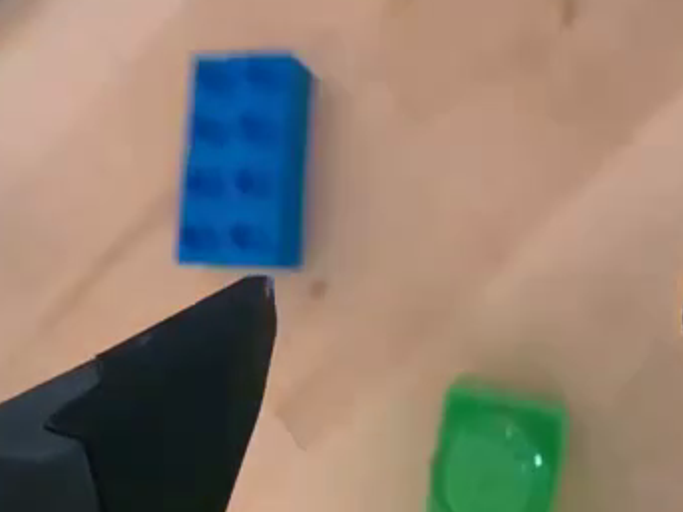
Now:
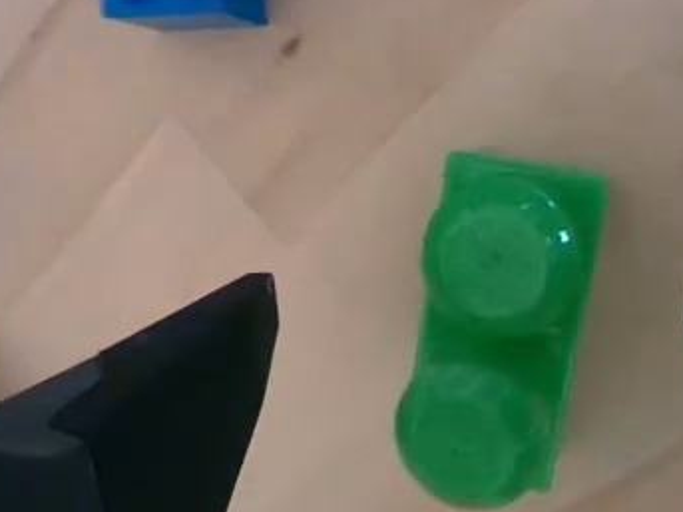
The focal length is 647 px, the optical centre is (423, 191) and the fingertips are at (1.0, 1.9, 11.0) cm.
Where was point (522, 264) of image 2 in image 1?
[507, 492]
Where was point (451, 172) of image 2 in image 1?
[451, 405]
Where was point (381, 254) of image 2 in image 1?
[388, 464]
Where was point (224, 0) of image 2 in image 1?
[270, 254]
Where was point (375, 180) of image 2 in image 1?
[385, 402]
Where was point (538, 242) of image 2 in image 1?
[517, 469]
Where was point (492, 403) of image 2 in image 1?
out of view
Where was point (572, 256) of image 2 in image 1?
[543, 477]
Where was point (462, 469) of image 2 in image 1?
out of view
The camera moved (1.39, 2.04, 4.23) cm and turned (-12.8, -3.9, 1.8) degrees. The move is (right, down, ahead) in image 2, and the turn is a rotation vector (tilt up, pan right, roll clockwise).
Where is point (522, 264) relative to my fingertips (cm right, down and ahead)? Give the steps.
Match in image 1: (507, 492)
Lens distortion: small
With the camera's turn undone = (507, 492) rotated by (12.8, 3.9, -1.8) degrees = (551, 329)
Parallax in y = 329 - 264 = 65 px
Pixels from centre = 329 - 191 = 138 px
Depth = (focal length × move down - pixels from centre × move ahead) / parallax = (647 × 2.04 - 138 × 4.23) / 65 = (1319.88 - 583.74) / 65 = 736.14 / 65 = 11.3 cm
Right of the camera = (x - centre x) × depth / focal length = (522 - 423) × 11.3 / 647 = 1.7 cm
Down from the camera = (y - centre y) × depth / focal length = (264 - 191) × 11.3 / 647 = 1.3 cm
Offset = (right, down, depth) - fingertips = (1.7, 1.3, 11.3) - (1.0, 1.9, 11.0) = (0.7, -0.6, 0.3) cm
Between the fingers? maybe
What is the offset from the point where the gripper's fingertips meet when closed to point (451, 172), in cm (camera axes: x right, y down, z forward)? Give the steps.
Match in image 1: (451, 405)
Lens distortion: small
With the camera's turn undone = (451, 405) rotated by (12.8, 3.9, -1.8) degrees = (497, 252)
Parallax in y = 252 - 172 = 80 px
Pixels from centre = 252 - 191 = 61 px
Depth = (focal length × move down - pixels from centre × move ahead) / parallax = (647 × 2.04 - 61 × 4.23) / 80 = (1319.88 - 258.03) / 80 = 1061.85 / 80 = 13.3 cm
Right of the camera = (x - centre x) × depth / focal length = (451 - 423) × 13.3 / 647 = 0.6 cm
Down from the camera = (y - centre y) × depth / focal length = (172 - 191) × 13.3 / 647 = -0.4 cm
Offset = (right, down, depth) - fingertips = (0.6, -0.4, 13.3) - (1.0, 1.9, 11.0) = (-0.4, -2.3, 2.3) cm
Between the fingers? no
